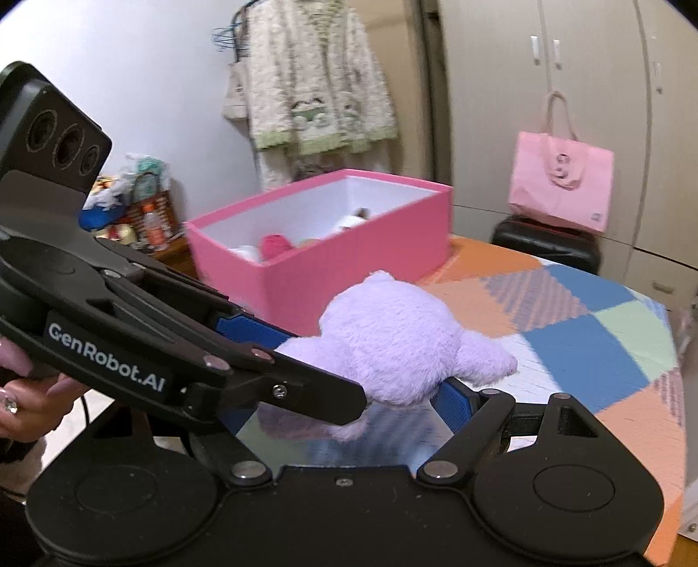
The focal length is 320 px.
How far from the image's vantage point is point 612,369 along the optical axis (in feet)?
0.79

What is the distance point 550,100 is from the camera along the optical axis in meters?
0.70

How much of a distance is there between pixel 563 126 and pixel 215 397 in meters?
1.11

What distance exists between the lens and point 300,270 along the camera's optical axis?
0.27 metres

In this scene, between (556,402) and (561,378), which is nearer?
(556,402)

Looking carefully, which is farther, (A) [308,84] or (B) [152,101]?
(B) [152,101]

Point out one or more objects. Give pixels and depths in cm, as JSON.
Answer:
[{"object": "pink box", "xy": [349, 266], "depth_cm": 30.6}, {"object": "knitted cardigan", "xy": [314, 83], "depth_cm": 87.9}]

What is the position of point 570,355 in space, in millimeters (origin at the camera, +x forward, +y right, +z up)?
(268, 230, -52)

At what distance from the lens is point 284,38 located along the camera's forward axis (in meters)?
0.76

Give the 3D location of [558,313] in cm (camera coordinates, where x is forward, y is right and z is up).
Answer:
(32.3, 25.2, -1.2)

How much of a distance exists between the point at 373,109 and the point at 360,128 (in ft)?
0.29

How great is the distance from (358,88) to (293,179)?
1.397ft

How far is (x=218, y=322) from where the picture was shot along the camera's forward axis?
15.3cm

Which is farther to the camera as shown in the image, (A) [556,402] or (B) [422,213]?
(B) [422,213]

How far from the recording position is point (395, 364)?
122 millimetres

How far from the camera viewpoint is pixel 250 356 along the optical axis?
9.0 centimetres

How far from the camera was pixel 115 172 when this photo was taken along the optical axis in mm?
1045

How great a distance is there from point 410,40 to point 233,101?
830 mm
